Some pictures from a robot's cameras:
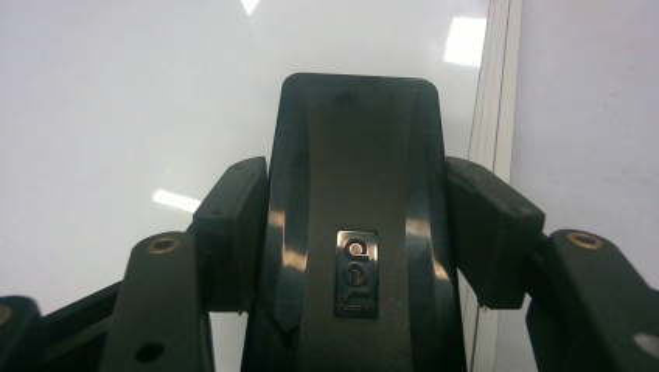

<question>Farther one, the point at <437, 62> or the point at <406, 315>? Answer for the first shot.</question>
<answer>point at <437, 62></answer>
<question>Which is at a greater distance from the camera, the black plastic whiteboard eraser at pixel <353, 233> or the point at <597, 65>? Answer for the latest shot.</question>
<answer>point at <597, 65></answer>
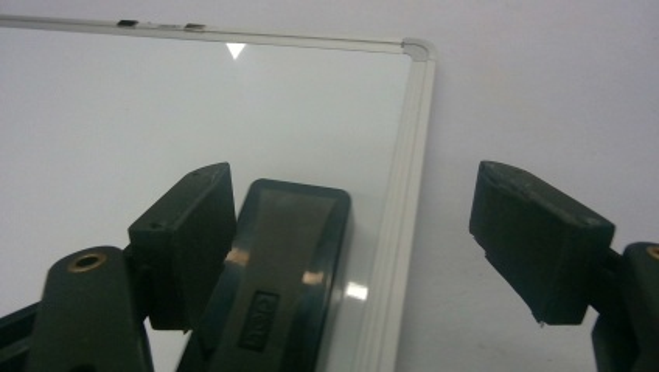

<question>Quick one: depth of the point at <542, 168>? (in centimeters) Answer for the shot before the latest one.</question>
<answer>15</answer>
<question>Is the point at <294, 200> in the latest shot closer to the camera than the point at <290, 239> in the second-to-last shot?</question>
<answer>No.</answer>
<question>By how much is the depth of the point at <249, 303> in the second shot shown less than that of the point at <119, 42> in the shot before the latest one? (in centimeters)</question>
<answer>7</answer>
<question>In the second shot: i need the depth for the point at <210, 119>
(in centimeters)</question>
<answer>23</answer>
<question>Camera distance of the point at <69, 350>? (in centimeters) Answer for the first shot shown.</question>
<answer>6</answer>
